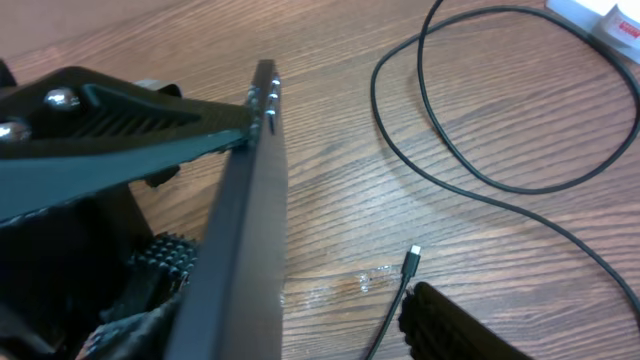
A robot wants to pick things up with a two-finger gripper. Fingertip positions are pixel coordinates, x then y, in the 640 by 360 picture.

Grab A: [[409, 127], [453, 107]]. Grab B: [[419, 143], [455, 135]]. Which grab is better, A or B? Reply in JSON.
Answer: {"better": "A", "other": "slips"}

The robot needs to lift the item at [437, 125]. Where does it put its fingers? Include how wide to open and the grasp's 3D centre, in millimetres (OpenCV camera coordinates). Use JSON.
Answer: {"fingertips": [[418, 120], [442, 109]], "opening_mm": 26, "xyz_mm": [112, -63, 322]}

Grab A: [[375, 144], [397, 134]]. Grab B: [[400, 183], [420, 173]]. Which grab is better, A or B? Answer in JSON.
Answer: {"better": "A", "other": "misses"}

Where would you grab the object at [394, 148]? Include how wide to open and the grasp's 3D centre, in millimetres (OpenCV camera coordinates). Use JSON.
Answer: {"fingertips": [[376, 147], [399, 134]], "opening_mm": 26, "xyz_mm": [71, -38, 325]}

